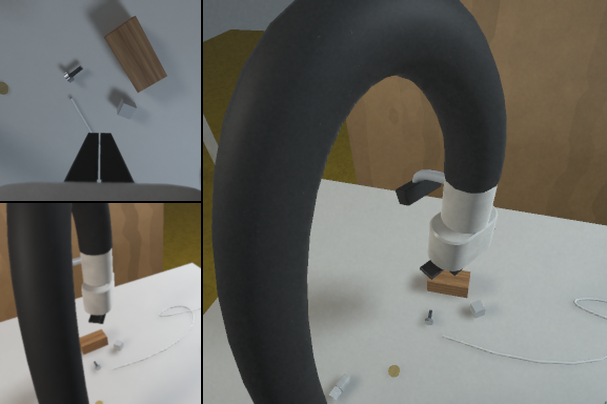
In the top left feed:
The straight-line distance between the bolt at pixel (71, 74) and the coin at pixel (2, 88) is 10.1 centimeters.
Of point (29, 148) and the block at pixel (126, 108), the shallower in depth is the block at pixel (126, 108).
Between the coin at pixel (2, 88) and point (136, 168), the one lying at greater depth is point (136, 168).
As far as I can tell, the bolt at pixel (71, 74) is 21.6 centimeters from the camera.
The image puts point (1, 181) at a depth of 30.7 centimeters.
The distance between the lens and point (110, 63) is 21.9 centimeters.
In this image, the depth of point (21, 6) is roughly 19.6 centimeters.
Measured from the camera, point (9, 173) is 29.8 centimeters away.
